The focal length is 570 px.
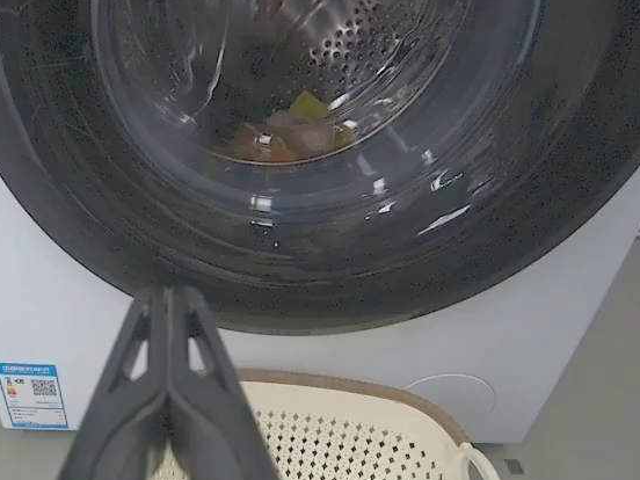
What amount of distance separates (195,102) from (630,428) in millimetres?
686

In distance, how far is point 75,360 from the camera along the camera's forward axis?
0.56m

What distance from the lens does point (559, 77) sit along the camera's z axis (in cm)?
43.5

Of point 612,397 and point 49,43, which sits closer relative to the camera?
point 49,43

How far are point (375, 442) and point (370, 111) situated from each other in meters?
0.34

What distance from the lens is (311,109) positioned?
0.48 meters

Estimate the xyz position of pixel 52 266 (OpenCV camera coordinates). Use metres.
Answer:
(-0.243, 0.024, 0.488)

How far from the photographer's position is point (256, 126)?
487mm

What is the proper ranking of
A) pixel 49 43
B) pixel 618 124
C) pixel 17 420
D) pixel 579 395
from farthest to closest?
pixel 579 395 → pixel 17 420 → pixel 618 124 → pixel 49 43

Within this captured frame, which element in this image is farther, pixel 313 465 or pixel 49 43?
pixel 313 465

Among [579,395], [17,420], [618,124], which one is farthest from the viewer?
[579,395]

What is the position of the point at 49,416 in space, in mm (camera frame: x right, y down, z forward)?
(-307, 206, 598)

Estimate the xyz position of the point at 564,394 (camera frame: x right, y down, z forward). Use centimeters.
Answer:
(31.6, 20.7, 83.5)

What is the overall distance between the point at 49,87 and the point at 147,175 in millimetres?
106

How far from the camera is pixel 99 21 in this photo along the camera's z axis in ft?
1.31

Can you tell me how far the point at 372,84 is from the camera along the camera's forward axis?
1.577 feet

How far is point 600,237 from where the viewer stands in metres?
0.55

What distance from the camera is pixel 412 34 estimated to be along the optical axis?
0.46 m

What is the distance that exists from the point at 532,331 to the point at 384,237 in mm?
212

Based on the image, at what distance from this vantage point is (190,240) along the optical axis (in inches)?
18.43

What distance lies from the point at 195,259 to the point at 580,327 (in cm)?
38.2

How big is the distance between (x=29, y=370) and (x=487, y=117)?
19.36 inches

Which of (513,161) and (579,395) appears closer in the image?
(513,161)
